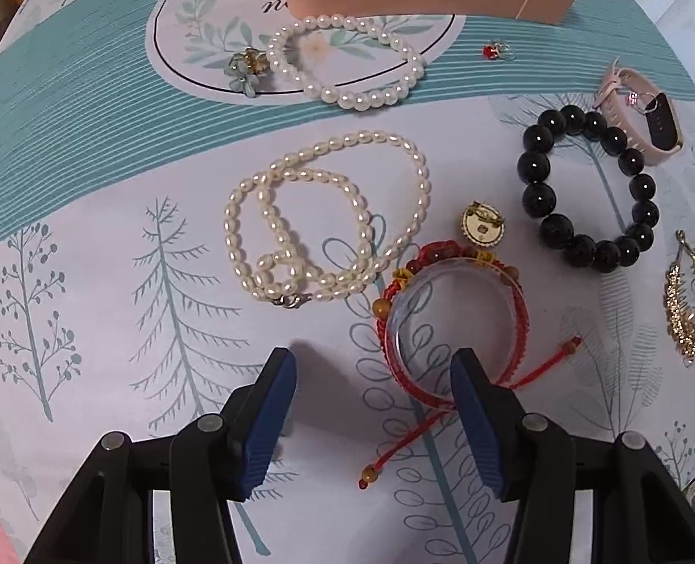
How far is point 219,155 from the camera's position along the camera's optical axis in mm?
141

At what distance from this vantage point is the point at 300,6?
0.468ft

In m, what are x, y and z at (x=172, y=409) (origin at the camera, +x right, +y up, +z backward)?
(-0.074, -0.054, -0.128)

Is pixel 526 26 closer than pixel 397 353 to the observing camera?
No

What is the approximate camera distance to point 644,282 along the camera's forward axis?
0.135 meters

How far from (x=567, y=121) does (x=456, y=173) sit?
7.0cm

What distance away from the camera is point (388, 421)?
0.128m

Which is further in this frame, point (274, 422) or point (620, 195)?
point (620, 195)

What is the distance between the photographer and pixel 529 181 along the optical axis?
0.134 metres

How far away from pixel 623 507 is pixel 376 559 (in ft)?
0.385

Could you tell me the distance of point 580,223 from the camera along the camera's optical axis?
139 mm

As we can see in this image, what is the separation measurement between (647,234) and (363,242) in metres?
0.142

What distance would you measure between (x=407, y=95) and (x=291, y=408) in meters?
0.146

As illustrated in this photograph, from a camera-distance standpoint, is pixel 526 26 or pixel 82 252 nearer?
pixel 82 252

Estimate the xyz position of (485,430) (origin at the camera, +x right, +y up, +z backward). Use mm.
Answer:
(34, -38, -77)

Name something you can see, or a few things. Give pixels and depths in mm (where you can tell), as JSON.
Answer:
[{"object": "pink smartwatch", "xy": [652, 120], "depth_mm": 143}, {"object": "small round gold brooch", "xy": [482, 227], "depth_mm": 134}, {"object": "printed tablecloth", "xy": [97, 357], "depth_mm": 130}, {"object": "black bead bracelet", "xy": [589, 185]}, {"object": "small red-stoned ring", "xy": [494, 49]}, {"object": "red cord bracelet", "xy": [452, 323]}]

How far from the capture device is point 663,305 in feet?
0.438

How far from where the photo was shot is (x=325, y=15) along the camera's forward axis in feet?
0.480
